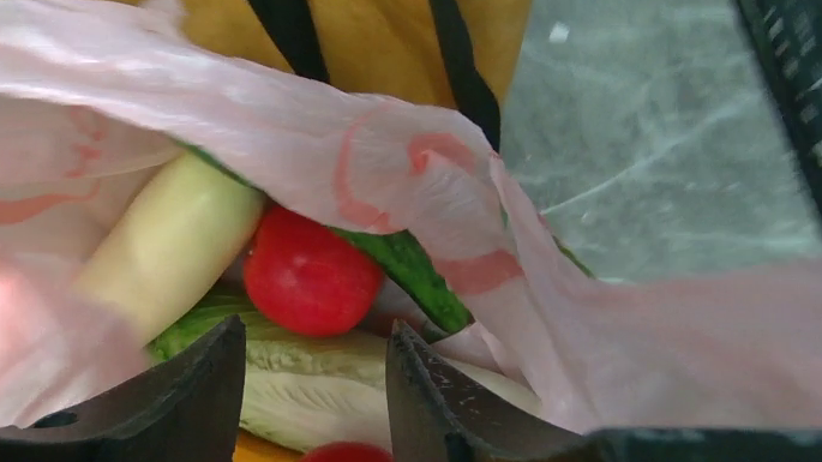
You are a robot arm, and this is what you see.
Query: Shove the pale long stalk at (166, 247) away from the round red fruit at (311, 275): does it go right or left in this picture?
[a] left [b] right
Result: a
Query: Starting at the pale long stalk at (166, 247) and applying the offset to the round red fruit at (311, 275) twice, on which side of the round red fruit at (311, 275) do you land, left or right?
[a] left [b] right
Result: b
